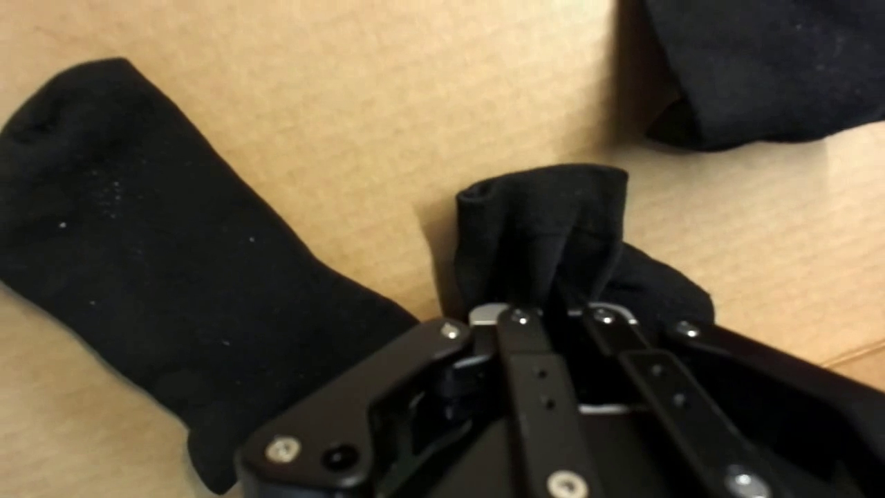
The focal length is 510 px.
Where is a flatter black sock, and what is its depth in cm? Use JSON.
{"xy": [187, 270], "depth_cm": 16.1}
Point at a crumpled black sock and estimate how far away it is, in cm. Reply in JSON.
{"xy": [543, 220], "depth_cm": 14.5}
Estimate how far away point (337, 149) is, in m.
0.17
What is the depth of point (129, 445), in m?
0.19
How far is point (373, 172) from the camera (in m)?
0.17
